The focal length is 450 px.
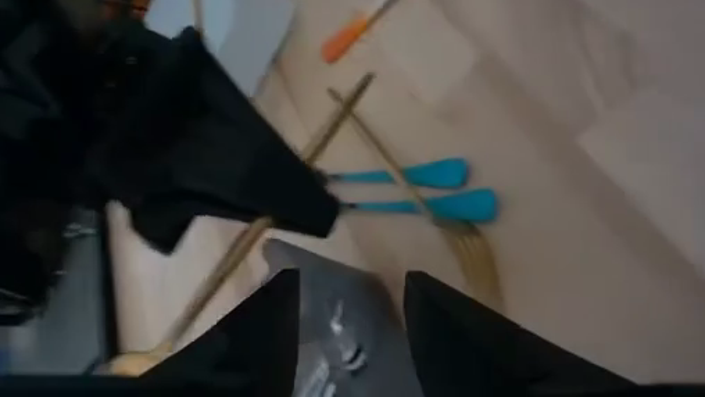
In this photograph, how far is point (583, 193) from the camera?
219 mm

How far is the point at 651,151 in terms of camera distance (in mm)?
204

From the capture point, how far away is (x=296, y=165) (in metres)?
0.155

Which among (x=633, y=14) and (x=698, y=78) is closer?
(x=698, y=78)

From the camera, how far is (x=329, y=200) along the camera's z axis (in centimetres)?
15.7

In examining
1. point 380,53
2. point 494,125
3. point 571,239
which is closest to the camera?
point 571,239

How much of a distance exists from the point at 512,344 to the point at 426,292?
24 mm

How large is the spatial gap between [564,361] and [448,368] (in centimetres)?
2.2

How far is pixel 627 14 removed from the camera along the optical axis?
0.225 metres

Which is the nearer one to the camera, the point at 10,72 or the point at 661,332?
the point at 10,72

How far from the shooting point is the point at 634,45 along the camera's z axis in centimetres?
22.0

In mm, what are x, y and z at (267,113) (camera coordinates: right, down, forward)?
(-80, -79, 417)

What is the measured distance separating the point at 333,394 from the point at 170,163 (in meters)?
0.205

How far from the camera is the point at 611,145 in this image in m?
0.216

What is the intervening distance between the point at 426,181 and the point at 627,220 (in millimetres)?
108

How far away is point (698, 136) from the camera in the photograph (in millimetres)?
195

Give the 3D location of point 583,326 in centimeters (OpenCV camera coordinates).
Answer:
(10.3, 5.7, 20.5)

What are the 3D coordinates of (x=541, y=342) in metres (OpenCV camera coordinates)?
(0.030, 0.023, 0.071)

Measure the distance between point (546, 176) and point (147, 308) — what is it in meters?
0.454

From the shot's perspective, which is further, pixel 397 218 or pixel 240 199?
pixel 397 218

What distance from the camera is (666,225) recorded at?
19.4 cm

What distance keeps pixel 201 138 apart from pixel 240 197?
2.5 centimetres

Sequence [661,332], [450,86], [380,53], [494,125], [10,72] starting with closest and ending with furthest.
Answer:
[10,72]
[661,332]
[494,125]
[450,86]
[380,53]
